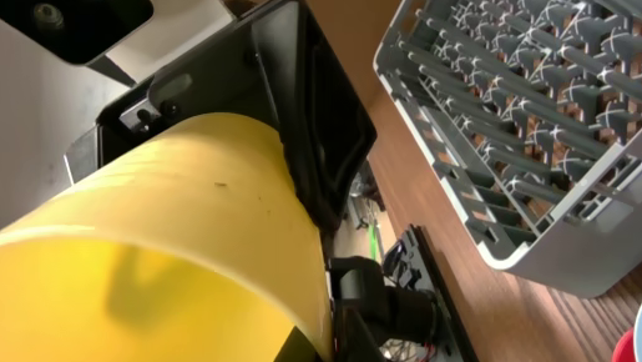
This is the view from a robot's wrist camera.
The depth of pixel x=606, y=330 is 330 mm.
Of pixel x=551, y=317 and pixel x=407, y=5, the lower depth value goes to pixel x=551, y=317.
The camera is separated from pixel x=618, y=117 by 341 mm.
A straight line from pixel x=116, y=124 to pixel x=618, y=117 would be 386 mm long.
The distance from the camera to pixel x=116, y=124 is 171 mm.
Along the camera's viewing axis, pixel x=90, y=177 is 85 mm out.
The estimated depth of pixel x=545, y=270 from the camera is 319 mm.
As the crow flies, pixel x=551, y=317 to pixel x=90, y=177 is 416 mm.
